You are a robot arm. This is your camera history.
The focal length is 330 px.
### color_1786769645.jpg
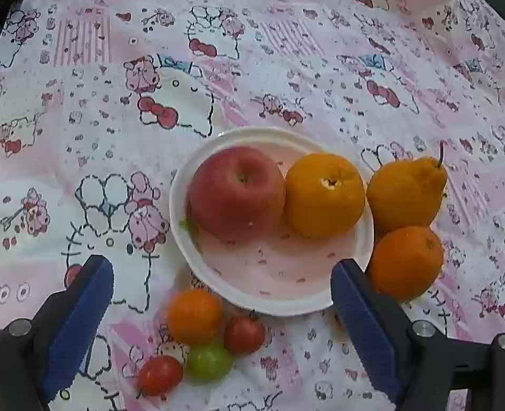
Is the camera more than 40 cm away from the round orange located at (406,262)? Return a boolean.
False
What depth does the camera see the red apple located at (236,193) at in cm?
Around 25.5 cm.
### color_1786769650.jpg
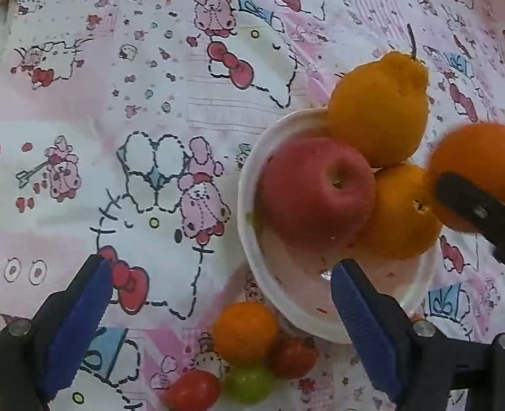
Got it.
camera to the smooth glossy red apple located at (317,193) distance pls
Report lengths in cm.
About 20.6 cm from the camera.
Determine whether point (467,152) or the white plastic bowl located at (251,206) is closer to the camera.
Point (467,152), I think.
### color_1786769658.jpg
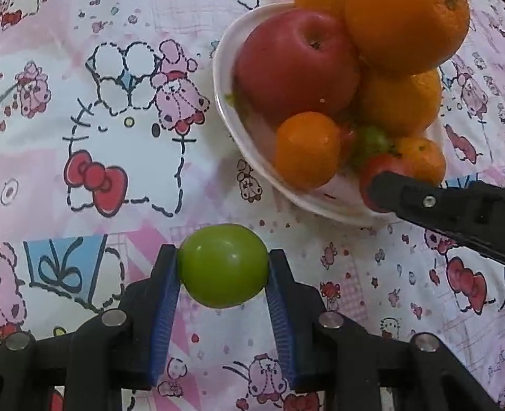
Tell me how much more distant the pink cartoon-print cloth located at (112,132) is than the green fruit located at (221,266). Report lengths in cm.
The pink cartoon-print cloth located at (112,132) is farther by 7.7 cm.
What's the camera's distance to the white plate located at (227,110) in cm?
19.6 cm.
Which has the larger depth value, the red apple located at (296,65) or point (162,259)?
The red apple located at (296,65) is deeper.
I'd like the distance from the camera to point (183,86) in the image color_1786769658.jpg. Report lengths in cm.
Around 21.5 cm.
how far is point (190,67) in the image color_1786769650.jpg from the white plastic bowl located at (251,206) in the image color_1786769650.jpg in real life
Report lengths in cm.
approx 13.8 cm
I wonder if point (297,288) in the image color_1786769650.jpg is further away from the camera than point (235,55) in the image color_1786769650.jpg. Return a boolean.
False
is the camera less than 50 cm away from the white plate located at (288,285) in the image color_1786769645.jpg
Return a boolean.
True
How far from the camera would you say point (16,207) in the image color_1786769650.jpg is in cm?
Maybe 19.3 cm.
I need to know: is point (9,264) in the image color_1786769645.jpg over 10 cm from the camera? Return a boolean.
True
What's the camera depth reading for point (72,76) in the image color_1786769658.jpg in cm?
About 19.3 cm from the camera.
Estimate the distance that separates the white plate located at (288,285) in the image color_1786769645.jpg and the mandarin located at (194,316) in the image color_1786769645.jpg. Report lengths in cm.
I get 9.7 cm.
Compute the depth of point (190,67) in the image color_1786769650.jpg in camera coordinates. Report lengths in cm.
Somewhere near 26.7 cm.
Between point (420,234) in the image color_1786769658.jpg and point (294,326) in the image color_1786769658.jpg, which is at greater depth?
I think point (420,234) in the image color_1786769658.jpg.
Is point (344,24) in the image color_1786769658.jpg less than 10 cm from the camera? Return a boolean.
False
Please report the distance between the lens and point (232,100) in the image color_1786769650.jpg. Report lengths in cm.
Around 27.3 cm.
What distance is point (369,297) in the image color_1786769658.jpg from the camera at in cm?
21.1 cm or so.
